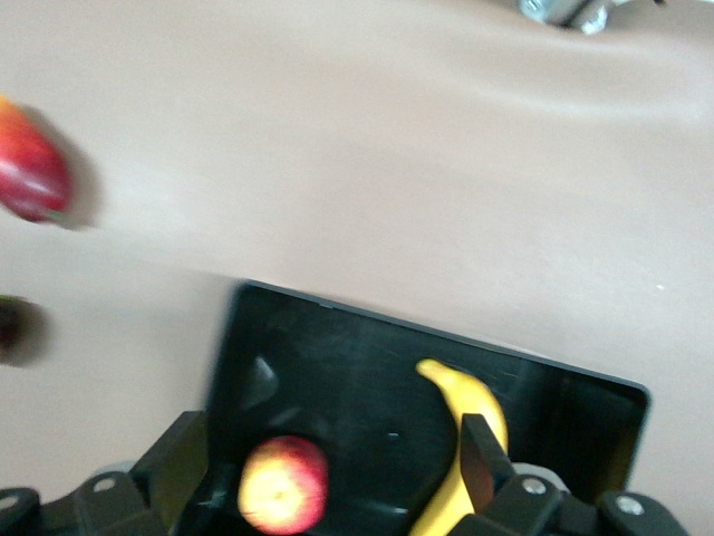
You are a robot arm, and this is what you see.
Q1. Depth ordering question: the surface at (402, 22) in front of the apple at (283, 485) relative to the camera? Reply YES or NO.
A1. NO

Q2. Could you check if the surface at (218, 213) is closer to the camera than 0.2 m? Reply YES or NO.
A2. NO

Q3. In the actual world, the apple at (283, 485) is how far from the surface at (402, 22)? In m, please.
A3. approx. 0.42 m

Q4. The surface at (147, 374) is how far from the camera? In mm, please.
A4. approx. 405 mm

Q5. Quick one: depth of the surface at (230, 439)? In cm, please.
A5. approx. 41 cm

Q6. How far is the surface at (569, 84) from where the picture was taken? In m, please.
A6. approx. 0.41 m

